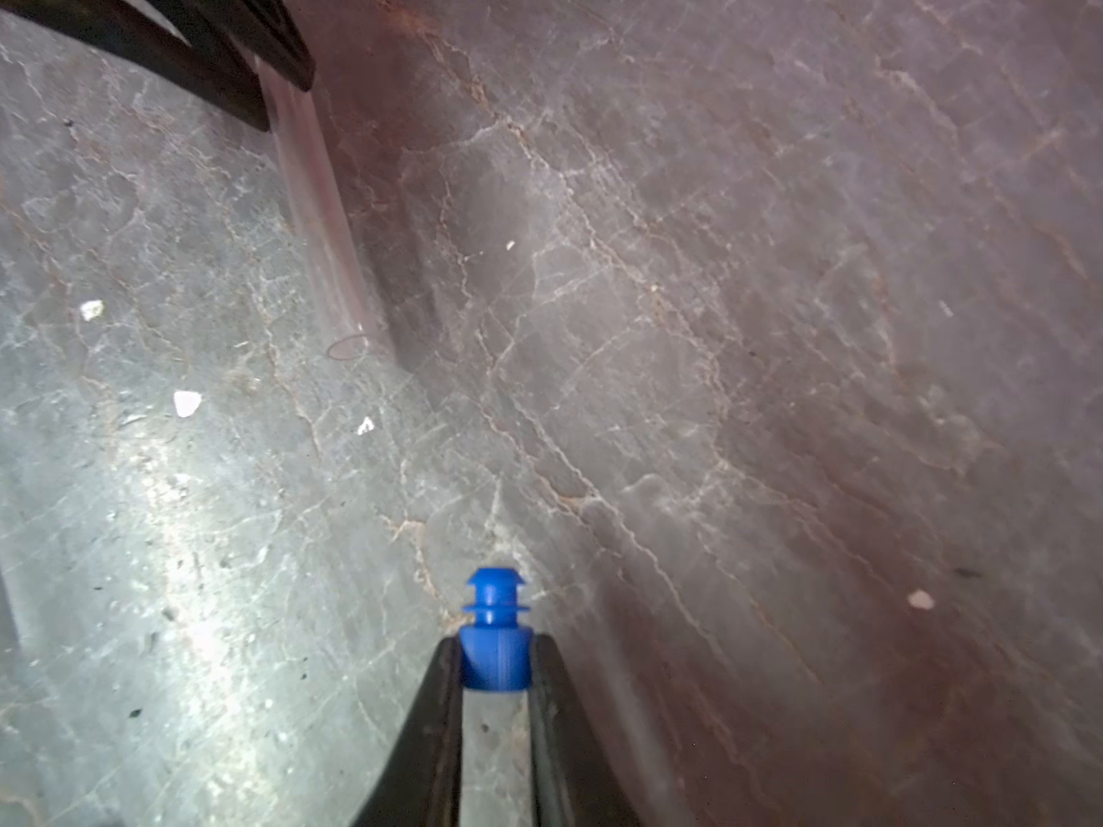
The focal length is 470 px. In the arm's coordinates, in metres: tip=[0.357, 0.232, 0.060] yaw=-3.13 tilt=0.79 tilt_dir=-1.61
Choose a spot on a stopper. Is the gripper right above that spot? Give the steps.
Stopper: pixel (493, 621)
Going straight down, the gripper lands at: (493, 671)
Error right in the picture ≈ 0.000 m
Error up in the picture ≈ 0.009 m
Picture right, in the arm's axes = (cos(yaw), sin(yaw)) = (cos(-3.13), sin(-3.13)) = (-1.000, -0.012)
Picture up, in the arm's axes = (-sin(yaw), cos(yaw)) = (0.012, -1.000)
Move = error right × picture right + error up × picture up = 0.000 × (-1.000, -0.012) + 0.009 × (0.012, -1.000) = (0.000, -0.009) m
Target = tip + move = (0.357, 0.232) + (0.000, -0.009) = (0.357, 0.223) m
Distance to move = √(0.000² + (-0.009)²) = 0.009 m
Lined up (within 0.02 m)? 0.009 < 0.02, so yes
